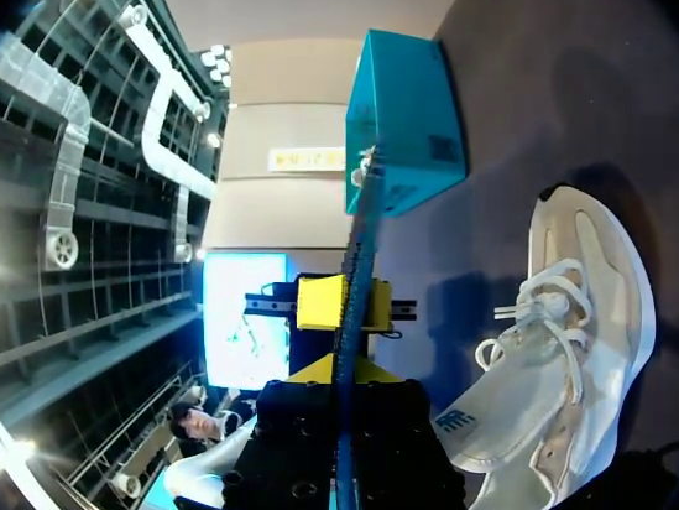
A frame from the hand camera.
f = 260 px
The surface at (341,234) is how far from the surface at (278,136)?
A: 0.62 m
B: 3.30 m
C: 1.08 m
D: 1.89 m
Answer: C
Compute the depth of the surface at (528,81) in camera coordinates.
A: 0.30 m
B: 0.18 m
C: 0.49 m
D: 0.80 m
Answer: B
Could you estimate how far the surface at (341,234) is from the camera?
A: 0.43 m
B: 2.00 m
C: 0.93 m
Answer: B
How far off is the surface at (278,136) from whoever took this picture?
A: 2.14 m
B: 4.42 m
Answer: A
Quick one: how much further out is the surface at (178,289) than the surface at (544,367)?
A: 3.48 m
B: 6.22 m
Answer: B
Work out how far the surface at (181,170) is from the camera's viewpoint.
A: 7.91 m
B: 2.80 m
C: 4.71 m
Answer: C
